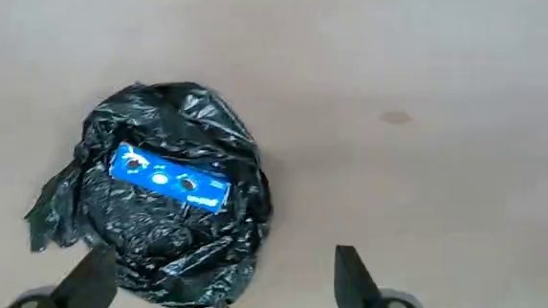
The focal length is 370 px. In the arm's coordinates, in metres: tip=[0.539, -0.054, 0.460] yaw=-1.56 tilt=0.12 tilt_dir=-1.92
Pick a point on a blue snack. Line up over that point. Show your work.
Blue snack: at (169, 178)
Where the gripper would land: (216, 117)
Gap right in the picture ≈ -0.073 m
Gap up in the picture ≈ -0.088 m
Picture right, in the arm's axes = (cos(yaw), sin(yaw)) = (cos(-1.56), sin(-1.56)) = (0.011, -1.000)
Picture up, in the arm's axes = (-sin(yaw), cos(yaw)) = (1.000, 0.011)
Move = gap right × picture right + gap up × picture up = -0.073 × (0.011, -1.000) + (-0.088) × (1.000, 0.011) = (-0.089, 0.072) m
Goal = tip + move = (0.539, -0.054) + (-0.089, 0.072) = (0.450, 0.018) m
Distance to move = √((-0.089)² + 0.072²) = 0.114 m
Lined up already (within 0.02 m)? 0.114 ≥ 0.02, so no
